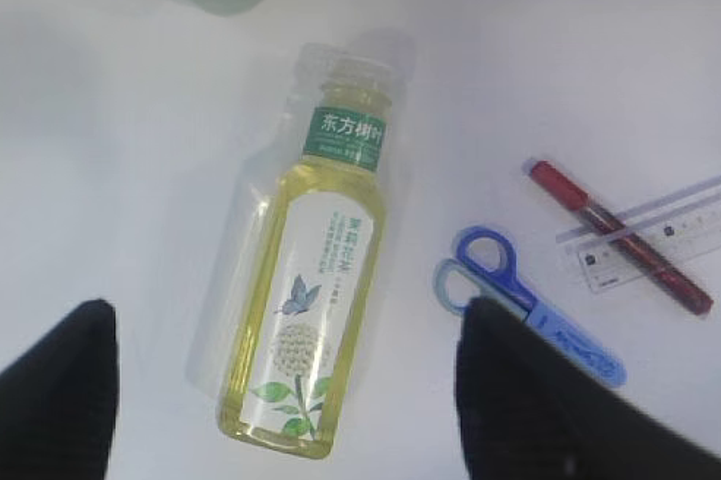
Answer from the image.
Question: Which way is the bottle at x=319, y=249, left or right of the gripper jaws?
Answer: Right!

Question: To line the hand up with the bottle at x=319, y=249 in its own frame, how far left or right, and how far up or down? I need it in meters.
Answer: It's 0.018 m right and 0.096 m down in the gripper's frame.

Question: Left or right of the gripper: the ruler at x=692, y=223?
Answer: It's right for the ruler at x=692, y=223.

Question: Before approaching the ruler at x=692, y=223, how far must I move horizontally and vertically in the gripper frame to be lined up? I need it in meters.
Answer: In the gripper's frame, pointing the fingers straight at the ruler at x=692, y=223 calls for a shift of 0.238 m right and 0.114 m down.

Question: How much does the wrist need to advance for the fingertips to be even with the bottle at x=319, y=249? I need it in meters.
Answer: 0.214 m forward.

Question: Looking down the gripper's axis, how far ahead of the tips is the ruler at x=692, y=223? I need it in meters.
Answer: Around 0.282 m forward.

